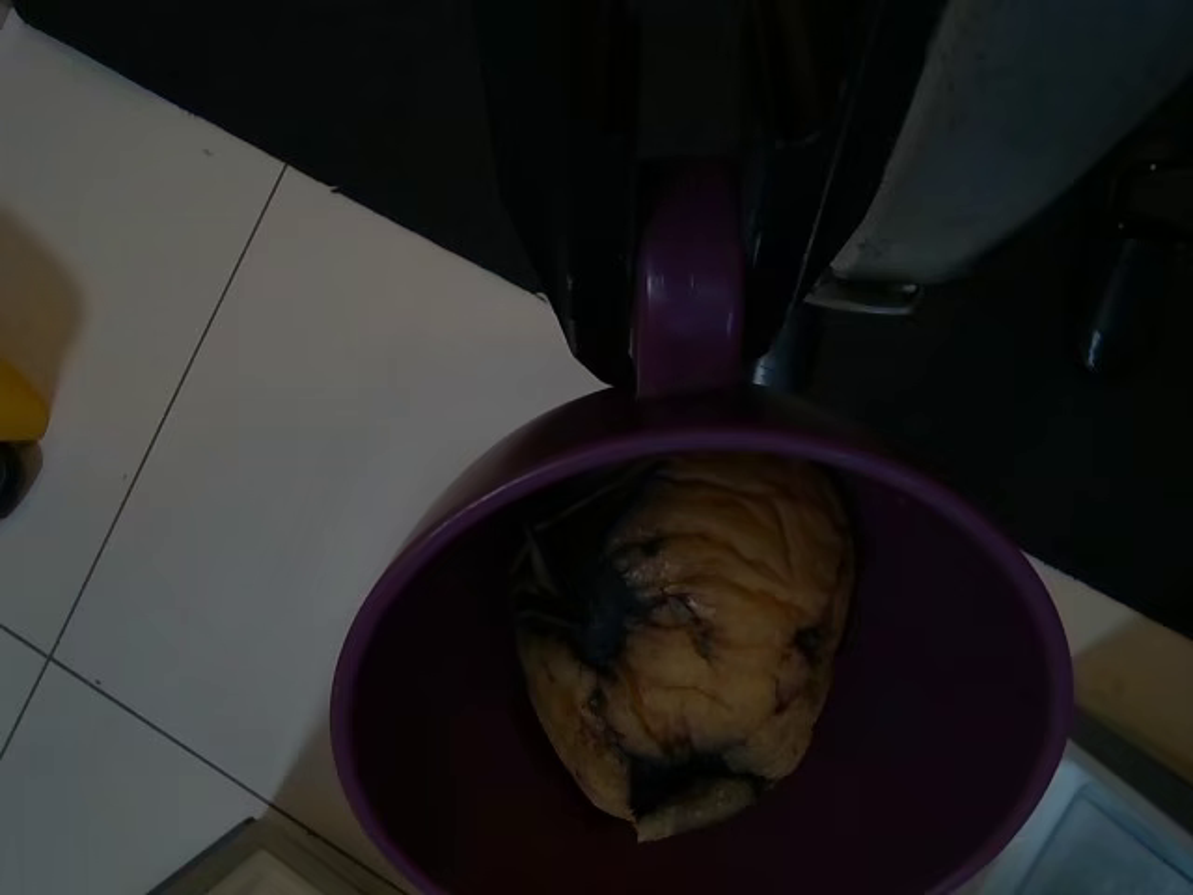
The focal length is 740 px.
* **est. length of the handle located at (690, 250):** 2.4 cm
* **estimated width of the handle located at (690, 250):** 1.1 cm
